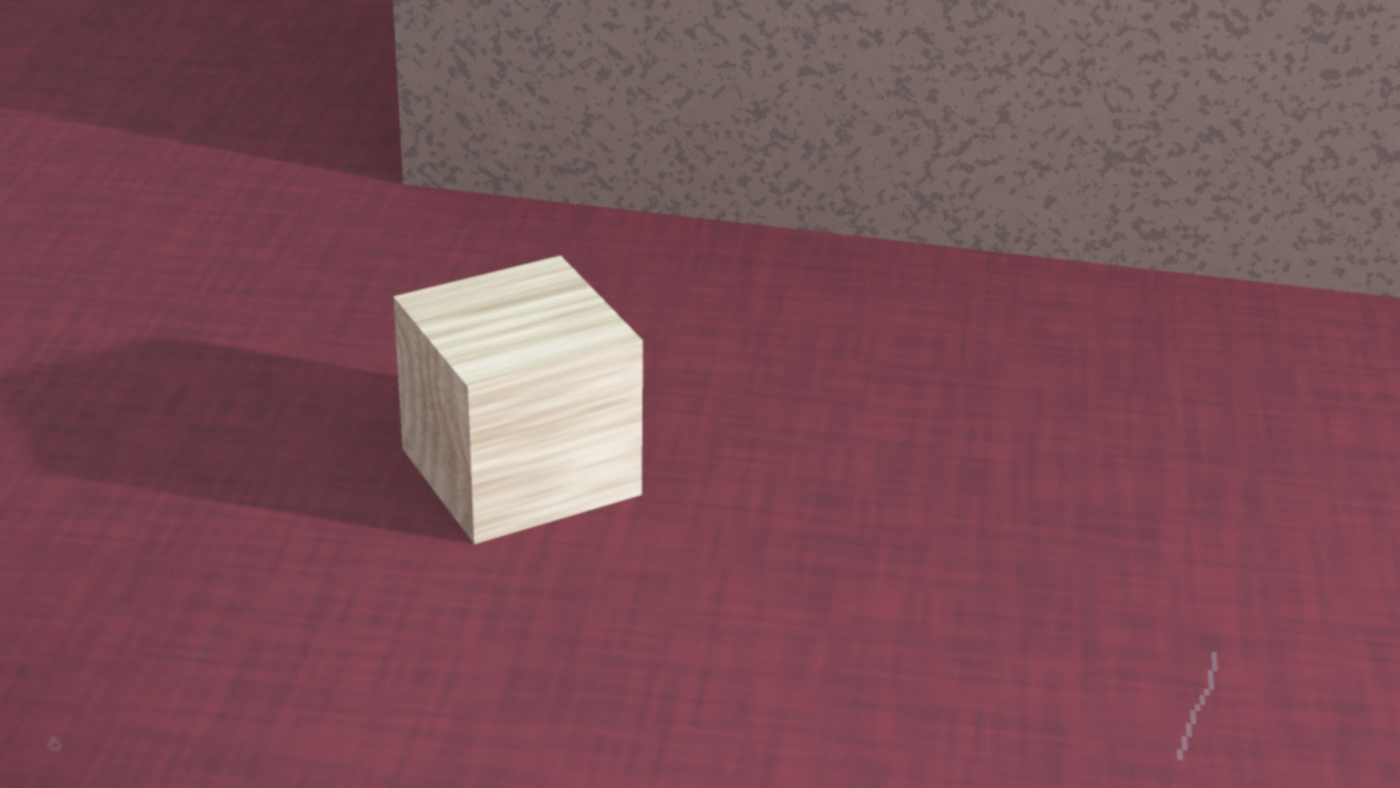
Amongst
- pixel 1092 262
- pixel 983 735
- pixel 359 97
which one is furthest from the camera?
pixel 359 97

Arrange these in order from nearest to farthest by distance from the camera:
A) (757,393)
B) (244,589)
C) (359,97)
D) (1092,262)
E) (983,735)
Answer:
(983,735)
(244,589)
(757,393)
(1092,262)
(359,97)

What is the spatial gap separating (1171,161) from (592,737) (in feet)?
0.492

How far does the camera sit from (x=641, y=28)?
1.264ft

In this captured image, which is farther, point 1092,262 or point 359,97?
point 359,97

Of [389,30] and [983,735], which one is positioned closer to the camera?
[983,735]

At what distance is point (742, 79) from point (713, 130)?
11 millimetres

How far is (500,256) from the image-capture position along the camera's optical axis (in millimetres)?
390

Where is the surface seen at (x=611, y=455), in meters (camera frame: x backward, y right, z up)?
(-0.327, -0.012, -0.009)

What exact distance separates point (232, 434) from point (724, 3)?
0.107 meters

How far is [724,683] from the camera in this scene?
11.80 inches

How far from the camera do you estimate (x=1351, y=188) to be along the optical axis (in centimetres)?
37.6

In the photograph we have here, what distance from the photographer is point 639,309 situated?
1.236 feet

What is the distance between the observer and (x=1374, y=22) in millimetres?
361

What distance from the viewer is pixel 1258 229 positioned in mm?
383

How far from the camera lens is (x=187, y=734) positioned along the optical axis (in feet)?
0.950

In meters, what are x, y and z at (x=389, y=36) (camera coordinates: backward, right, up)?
(-0.462, -0.061, 0.071)

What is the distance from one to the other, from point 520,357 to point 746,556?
1.64 inches

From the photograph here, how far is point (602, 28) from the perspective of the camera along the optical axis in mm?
387

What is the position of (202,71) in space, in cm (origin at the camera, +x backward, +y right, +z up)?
(-44.7, -9.5, 6.2)

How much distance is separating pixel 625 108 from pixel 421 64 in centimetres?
3.6

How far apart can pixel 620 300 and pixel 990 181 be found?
0.213ft

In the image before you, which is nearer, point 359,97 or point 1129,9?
point 1129,9
